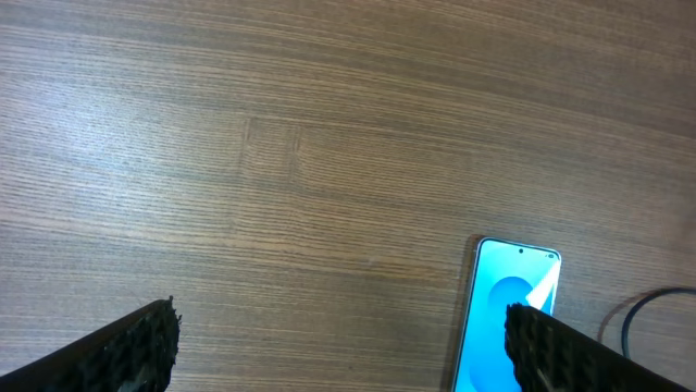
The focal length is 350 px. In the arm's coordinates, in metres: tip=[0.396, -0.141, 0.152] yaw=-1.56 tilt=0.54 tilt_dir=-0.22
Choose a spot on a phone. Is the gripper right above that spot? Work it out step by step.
Phone: at (516, 276)
Spot straight below the gripper: (316, 257)
Error right in the picture ≈ 0.156 m
Error up in the picture ≈ -0.015 m
Picture right, in the arm's axes = (cos(yaw), sin(yaw)) = (cos(-1.56), sin(-1.56)) = (0.011, -1.000)
Picture up, in the arm's axes = (-sin(yaw), cos(yaw)) = (1.000, 0.011)
Move = error right × picture right + error up × picture up = 0.156 × (0.011, -1.000) + (-0.015) × (1.000, 0.011) = (-0.013, -0.156) m
Goal = tip + move = (0.396, -0.141) + (-0.013, -0.156) = (0.383, -0.297) m
Distance to move = √((-0.013)² + (-0.156)²) = 0.157 m
Lined up (within 0.02 m)? 0.157 ≥ 0.02, so no
